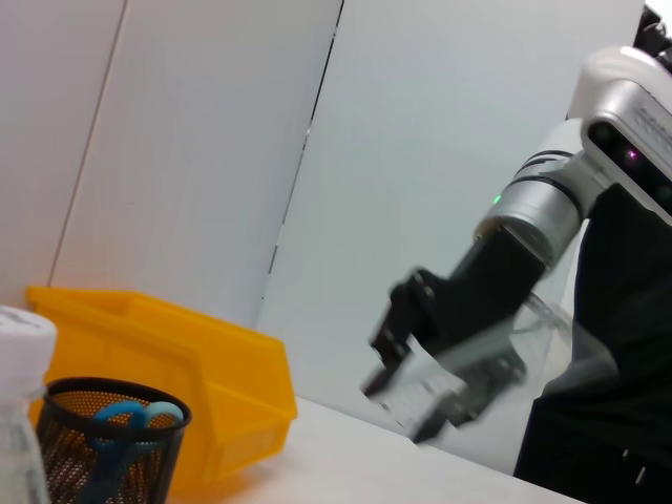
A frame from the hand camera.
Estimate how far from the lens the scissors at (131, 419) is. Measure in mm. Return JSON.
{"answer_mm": 340}

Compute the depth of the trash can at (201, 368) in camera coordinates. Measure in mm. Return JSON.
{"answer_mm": 482}

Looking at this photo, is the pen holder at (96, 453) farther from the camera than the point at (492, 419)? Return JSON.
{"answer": false}

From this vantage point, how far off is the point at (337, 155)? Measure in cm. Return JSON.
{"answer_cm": 93.1}

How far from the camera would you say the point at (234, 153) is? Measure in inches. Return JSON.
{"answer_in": 30.9}

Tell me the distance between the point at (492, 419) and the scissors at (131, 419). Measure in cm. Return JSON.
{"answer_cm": 60.2}

